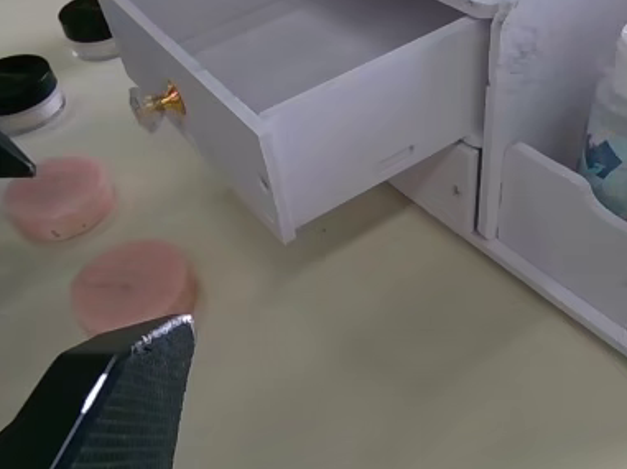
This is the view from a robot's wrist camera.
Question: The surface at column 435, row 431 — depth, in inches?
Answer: ~9.1 in.

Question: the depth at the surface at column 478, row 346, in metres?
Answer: ~0.256 m.

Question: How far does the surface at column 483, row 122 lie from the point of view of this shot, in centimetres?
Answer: ~25.1 cm.

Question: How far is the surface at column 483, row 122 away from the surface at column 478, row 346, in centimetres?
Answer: ~8.9 cm.

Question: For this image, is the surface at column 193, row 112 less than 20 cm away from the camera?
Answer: No.

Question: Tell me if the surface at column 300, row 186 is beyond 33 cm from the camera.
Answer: No.

